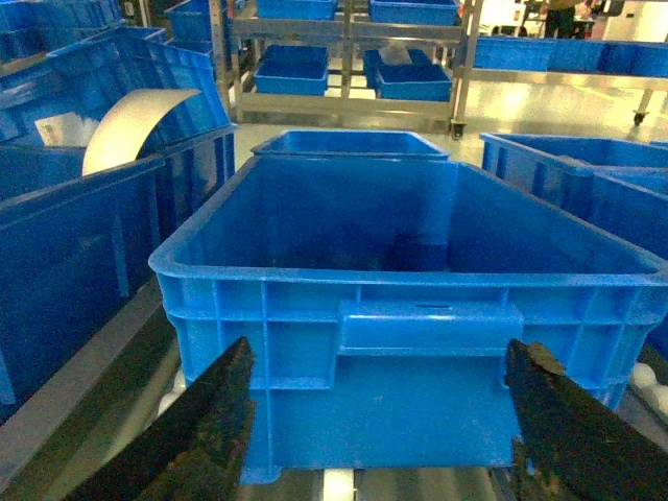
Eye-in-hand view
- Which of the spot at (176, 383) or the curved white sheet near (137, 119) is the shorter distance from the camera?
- the spot at (176, 383)
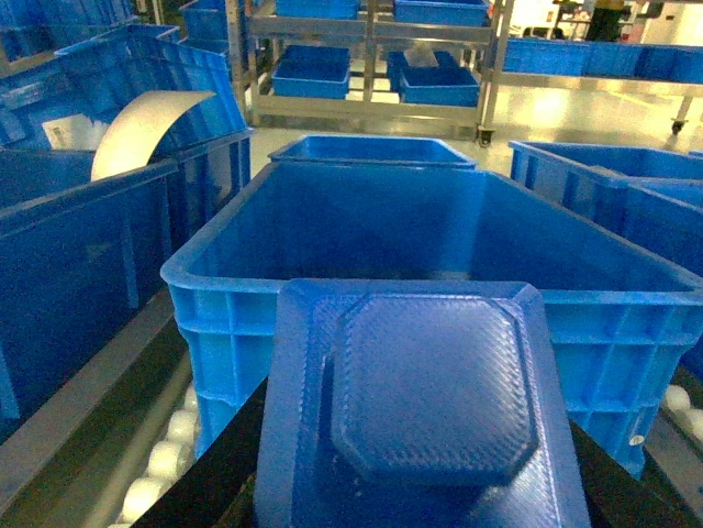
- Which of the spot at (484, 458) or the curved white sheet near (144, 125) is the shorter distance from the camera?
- the spot at (484, 458)
